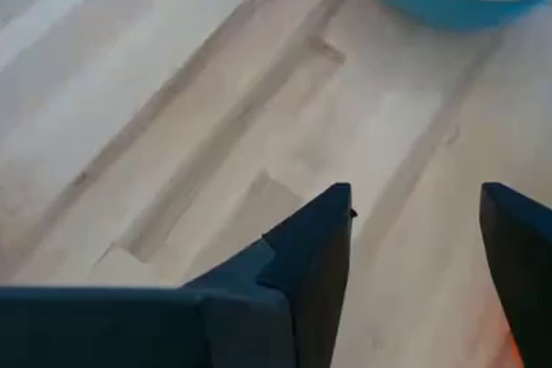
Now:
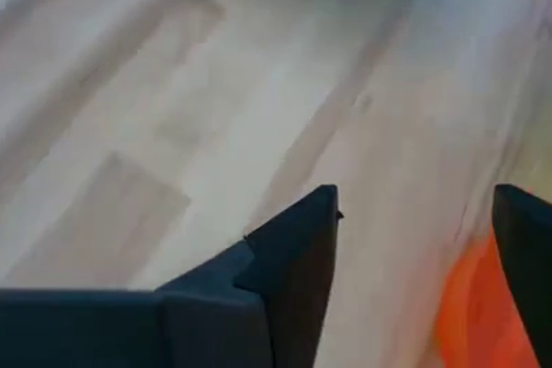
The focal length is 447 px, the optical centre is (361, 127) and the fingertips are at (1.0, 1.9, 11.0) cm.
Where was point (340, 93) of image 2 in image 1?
[435, 125]
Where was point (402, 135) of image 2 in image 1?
[487, 162]
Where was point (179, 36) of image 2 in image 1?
[309, 80]
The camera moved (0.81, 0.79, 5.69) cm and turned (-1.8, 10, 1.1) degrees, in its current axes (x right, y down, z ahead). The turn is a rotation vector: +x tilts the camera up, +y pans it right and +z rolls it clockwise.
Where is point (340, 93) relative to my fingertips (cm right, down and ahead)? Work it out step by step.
Same point in image 1: (435, 125)
Lens distortion: small
With the camera's turn undone = (435, 125) rotated by (1.8, -10, -1.1) degrees = (356, 110)
Shift in y = 110 - 93 = 17 px
Pixels from centre = 110 - 127 = -17 px
Depth = (focal length * move down - pixels from centre * move ahead) / shift = (447 * 0.79 - (-17) * 5.69) / 17 = (353.13 - (-96.73)) / 17 = 449.86 / 17 = 26.5 cm
Right of the camera = (x - centre x) * depth / focal length = (340 - 361) * 26.5 / 447 = -1.2 cm
Down from the camera = (y - centre y) * depth / focal length = (93 - 127) * 26.5 / 447 = -2.0 cm
From the fingertips = (right, down, depth) - fingertips = (-1.2, -2.0, 26.5) - (1.0, 1.9, 11.0) = (-2.2, -3.9, 15.5) cm
Between the fingers? no
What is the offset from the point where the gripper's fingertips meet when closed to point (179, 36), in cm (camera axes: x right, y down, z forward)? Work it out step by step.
Same point in image 1: (309, 80)
Lens distortion: small
With the camera's turn undone = (309, 80) rotated by (1.8, -10, -1.1) degrees = (226, 66)
Shift in x = 226 - 179 = 47 px
Pixels from centre = 226 - 361 = -135 px
Depth = (focal length * move right - pixels from centre * move ahead) / shift = (447 * 0.81 - (-135) * 5.69) / 47 = (362.07 - (-768.15)) / 47 = 1130.22 / 47 = 24.0 cm
Right of the camera = (x - centre x) * depth / focal length = (179 - 361) * 24.0 / 447 = -9.8 cm
Down from the camera = (y - centre y) * depth / focal length = (36 - 127) * 24.0 / 447 = -4.9 cm
From the fingertips = (right, down, depth) - fingertips = (-9.8, -4.9, 24.0) - (1.0, 1.9, 11.0) = (-10.8, -6.8, 13.0) cm
Between the fingers? no
